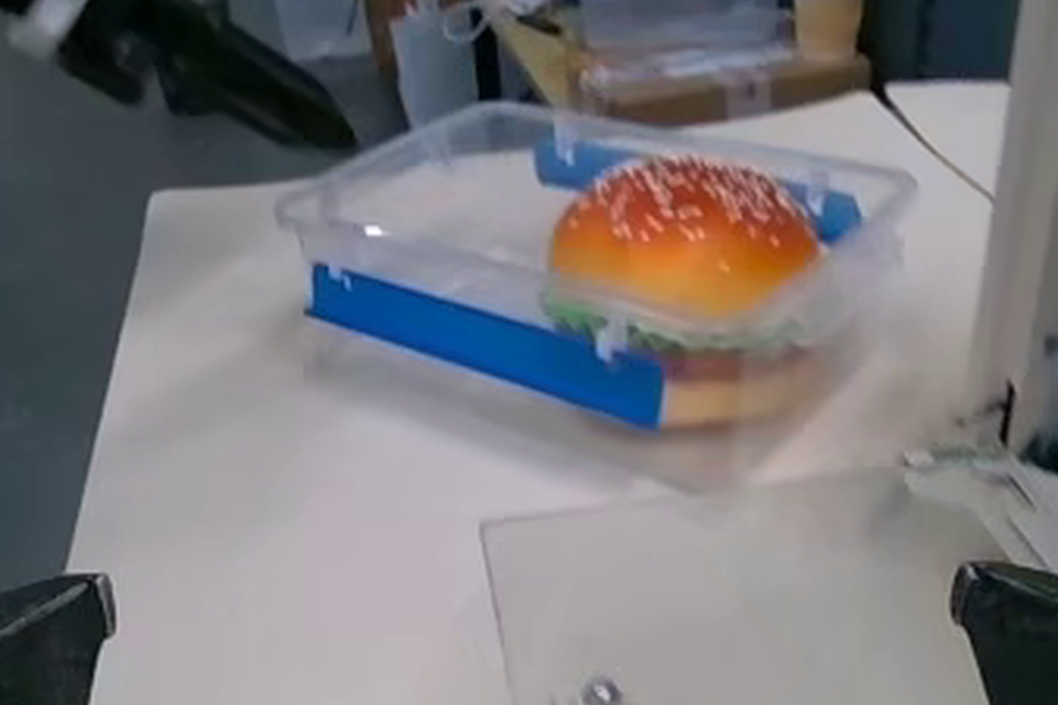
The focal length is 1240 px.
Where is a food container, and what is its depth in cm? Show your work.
Location: (424, 296)
Endpoints: (281, 217), (858, 314)
Size in the image = √((858 − 281)² + (314 − 217)²) = 585 px
Actual size ≈ 20.2 cm
Depth = focal length × actual size ÷ size in the image = 1240 × 20.2 ÷ 585 = 42.8 cm
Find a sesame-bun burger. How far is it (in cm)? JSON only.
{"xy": [687, 236], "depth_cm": 38.8}
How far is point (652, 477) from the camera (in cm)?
40.0
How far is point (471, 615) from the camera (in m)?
0.356
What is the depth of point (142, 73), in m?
0.431
